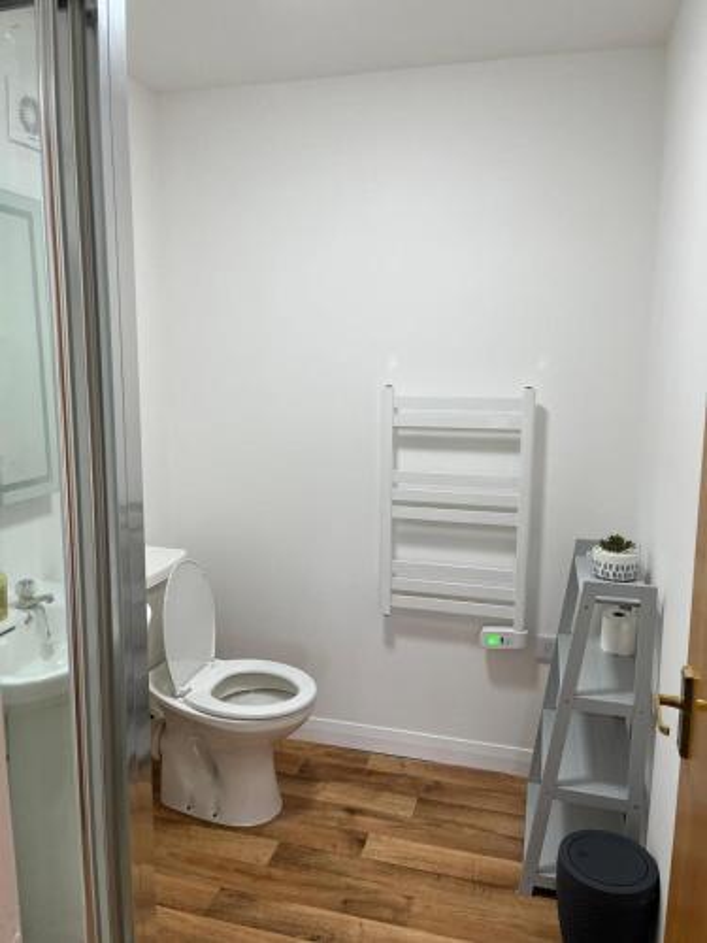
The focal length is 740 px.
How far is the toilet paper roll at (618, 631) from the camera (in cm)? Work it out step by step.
Edge pixels: (618, 607), (618, 656)
Physical span ≈ 15.0 cm
Span in the image = 656 − 607 = 49 px
Depth = focal length × physical span ÷ span in the image = 740 × 15.0 ÷ 49 = 226.5 cm
